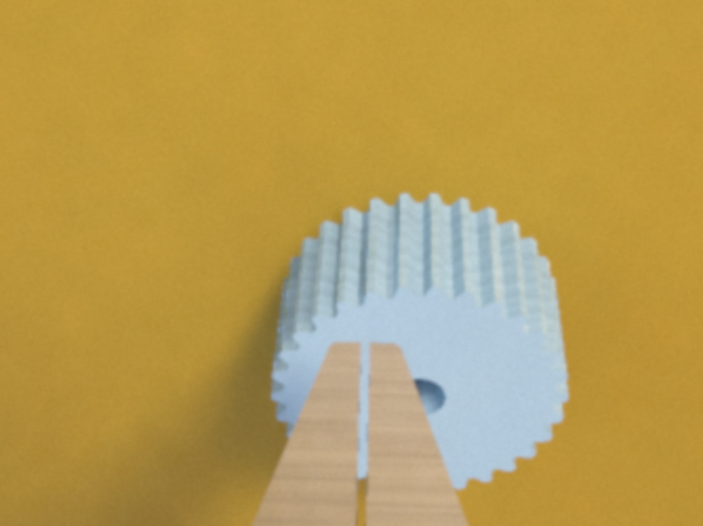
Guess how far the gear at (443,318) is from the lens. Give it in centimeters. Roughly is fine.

About 14 centimeters from the camera.

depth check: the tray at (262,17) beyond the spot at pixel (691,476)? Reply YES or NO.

NO.

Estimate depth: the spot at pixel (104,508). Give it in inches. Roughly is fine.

Close to 7 inches.

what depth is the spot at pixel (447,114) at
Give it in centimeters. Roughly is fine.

Estimated at 14 centimeters.

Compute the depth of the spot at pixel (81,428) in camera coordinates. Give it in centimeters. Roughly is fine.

It's roughly 18 centimeters from the lens.

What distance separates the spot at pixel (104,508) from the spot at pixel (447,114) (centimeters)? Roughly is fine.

I get 9 centimeters.

